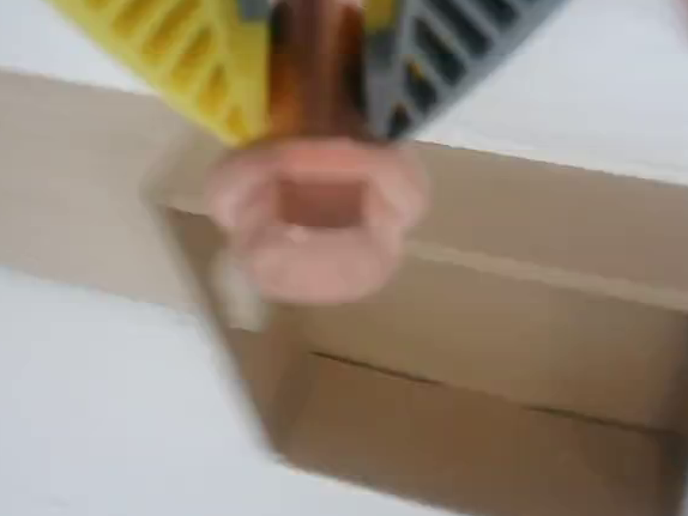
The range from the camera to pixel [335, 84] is 8.6 centimetres.
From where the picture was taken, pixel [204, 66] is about 7.8 centimetres away.
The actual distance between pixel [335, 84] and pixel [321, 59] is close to 0.5 centimetres.
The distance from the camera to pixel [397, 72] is 7.7 centimetres.
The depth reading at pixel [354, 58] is 8.8 centimetres.
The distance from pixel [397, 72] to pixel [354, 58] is 1.4 centimetres.
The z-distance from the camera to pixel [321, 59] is 8.7 centimetres.
